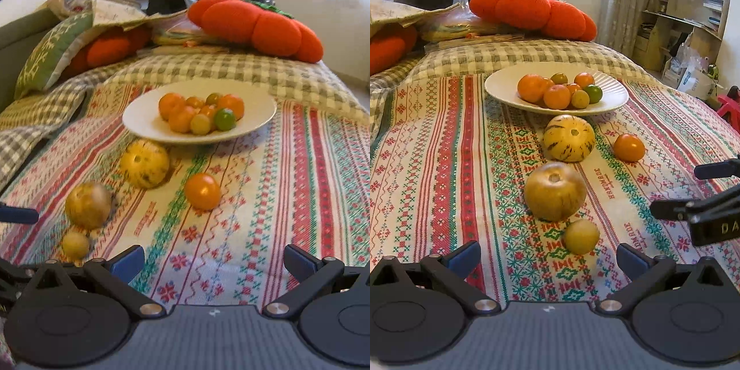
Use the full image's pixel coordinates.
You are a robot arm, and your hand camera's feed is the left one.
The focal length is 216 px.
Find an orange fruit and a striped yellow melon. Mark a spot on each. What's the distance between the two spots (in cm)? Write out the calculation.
Orange fruit: pixel (202, 191), depth ~ 19.0 cm
Striped yellow melon: pixel (145, 162), depth ~ 20.3 cm
Offset in the image plane ~ 6.4 cm
Depth offset = 20.3 - 19.0 = 1.3 cm
Straight-line distance = sqrt(offset in the image plane**2 + depth offset**2) = sqrt(6.4**2 + 1.3**2) = 6.5 cm
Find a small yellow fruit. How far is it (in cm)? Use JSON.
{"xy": [75, 245], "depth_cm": 16.0}
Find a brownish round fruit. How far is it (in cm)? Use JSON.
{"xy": [89, 205], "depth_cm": 17.2}
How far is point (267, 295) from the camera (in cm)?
14.7
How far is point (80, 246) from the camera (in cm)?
16.2
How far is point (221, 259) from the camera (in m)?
0.169
